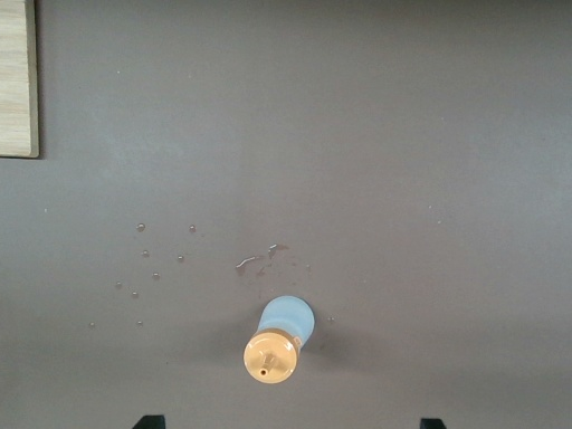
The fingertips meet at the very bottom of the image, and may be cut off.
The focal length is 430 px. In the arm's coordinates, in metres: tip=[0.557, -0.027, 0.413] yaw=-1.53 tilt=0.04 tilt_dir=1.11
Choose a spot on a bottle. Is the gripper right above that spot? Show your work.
Bottle: at (285, 326)
Going straight down, the gripper lands at: (325, 285)
Error right in the picture ~ -0.039 m
Error up in the picture ~ -0.027 m
Picture right, in the arm's axes = (cos(yaw), sin(yaw)) = (cos(-1.53), sin(-1.53)) = (0.041, -0.999)
Picture up, in the arm's axes = (-sin(yaw), cos(yaw)) = (0.999, 0.041)
Move = error right * picture right + error up * picture up = -0.039 * (0.041, -0.999) + (-0.027) * (0.999, 0.041) = (-0.029, 0.038) m
Target = tip + move = (0.557, -0.027) + (-0.029, 0.038) = (0.528, 0.011) m
Length of the move = sqrt((-0.029)**2 + 0.038**2) = 0.048 m
Lined up (within 0.02 m)? 0.048 >= 0.02, so no
